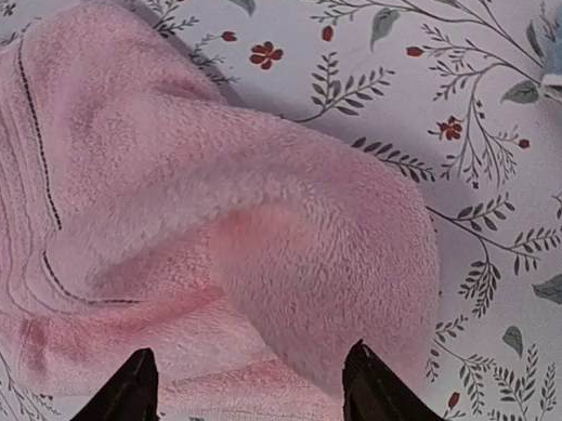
What left/right and up/down correction puts the pink towel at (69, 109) dead ahead of the jaws, in centimetres? Leave out the unit. Use signs: + is right and up.
Answer:
[-10, 4]
Determine the axial distance between the fingertips and the pink towel. I need it in centimetres. Leave out the unit.
Answer:
12
